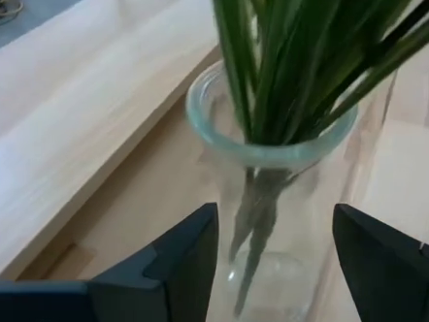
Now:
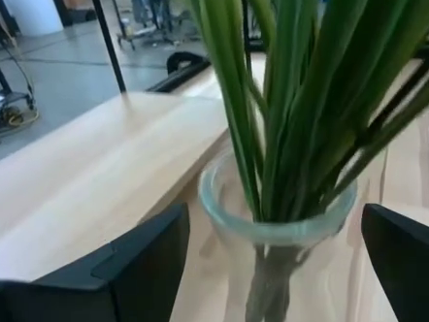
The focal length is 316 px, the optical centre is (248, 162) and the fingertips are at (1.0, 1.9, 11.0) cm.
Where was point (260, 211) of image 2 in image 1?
[251, 131]
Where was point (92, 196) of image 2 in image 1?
[88, 99]
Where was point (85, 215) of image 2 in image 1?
[82, 119]
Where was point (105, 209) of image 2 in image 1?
[102, 113]
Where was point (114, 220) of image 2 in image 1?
[112, 126]
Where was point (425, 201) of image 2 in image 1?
[428, 120]
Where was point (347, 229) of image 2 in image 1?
[346, 146]
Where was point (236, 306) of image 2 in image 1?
[226, 217]
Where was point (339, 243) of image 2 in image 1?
[333, 161]
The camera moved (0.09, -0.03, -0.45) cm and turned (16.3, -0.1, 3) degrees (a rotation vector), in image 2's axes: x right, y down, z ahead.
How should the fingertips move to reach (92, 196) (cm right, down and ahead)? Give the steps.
Same point in image 1: (88, 99)
Lens distortion: small
With the camera's turn undone = (88, 99) rotated by (-16.3, 0.1, -3) degrees = (90, 198)
Shift in x = 90 − 92 = -2 px, too small to triangulate
Estimated depth ≈ 27.0 cm
Right of the camera = (x − centre x) × depth ÷ focal length = (92 − 248) × 27.0 ÷ 316 = -13.3 cm
Down from the camera = (y − centre y) × depth ÷ focal length = (196 − 162) × 27.0 ÷ 316 = 2.9 cm
From the fingertips = (right, down, depth) − fingertips = (-13.3, 2.9, 27.0) − (1.0, 1.9, 11.0) = (-14.3, 1.0, 16.0) cm
Between the fingers? no
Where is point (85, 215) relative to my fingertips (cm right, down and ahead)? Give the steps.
Same point in image 1: (82, 119)
Lens distortion: small
With the camera's turn undone = (82, 119) rotated by (-16.3, 0.1, -3) degrees = (82, 218)
Shift in x = 82 − 85 = -3 px, too small to triangulate
Estimated depth ≈ 24.9 cm
Right of the camera = (x − centre x) × depth ÷ focal length = (85 − 248) × 24.9 ÷ 316 = -12.8 cm
Down from the camera = (y − centre y) × depth ÷ focal length = (215 − 162) × 24.9 ÷ 316 = 4.2 cm
From the fingertips = (right, down, depth) − fingertips = (-12.8, 4.2, 24.9) − (1.0, 1.9, 11.0) = (-13.8, 2.3, 13.9) cm
Between the fingers? no
